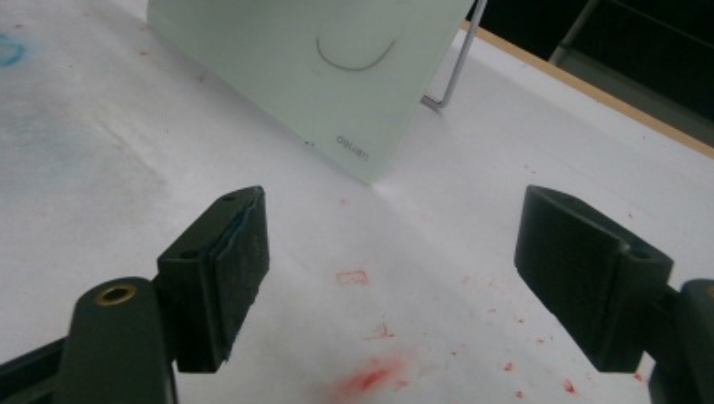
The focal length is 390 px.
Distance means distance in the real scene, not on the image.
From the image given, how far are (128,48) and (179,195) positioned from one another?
0.447ft

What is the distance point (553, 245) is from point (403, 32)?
5.24 inches

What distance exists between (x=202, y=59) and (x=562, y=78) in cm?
35.8

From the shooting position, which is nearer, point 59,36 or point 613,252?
point 613,252

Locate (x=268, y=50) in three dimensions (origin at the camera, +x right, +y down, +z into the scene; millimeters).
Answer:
(-51, -87, 222)

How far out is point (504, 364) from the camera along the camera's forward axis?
0.162 m

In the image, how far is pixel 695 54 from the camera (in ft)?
4.348

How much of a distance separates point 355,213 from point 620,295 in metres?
0.140

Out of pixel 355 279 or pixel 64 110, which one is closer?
pixel 355 279

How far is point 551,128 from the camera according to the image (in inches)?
12.52

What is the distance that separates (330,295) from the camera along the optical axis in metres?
0.165

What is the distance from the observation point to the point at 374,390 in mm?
142

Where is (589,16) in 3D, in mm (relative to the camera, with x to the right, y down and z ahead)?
(885, -706, 1439)

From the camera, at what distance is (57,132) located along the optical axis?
189 millimetres

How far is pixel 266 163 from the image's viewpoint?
0.687 feet

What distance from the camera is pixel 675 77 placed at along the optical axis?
1.386m

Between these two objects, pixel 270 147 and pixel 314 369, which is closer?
pixel 314 369

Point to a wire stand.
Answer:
(457, 69)
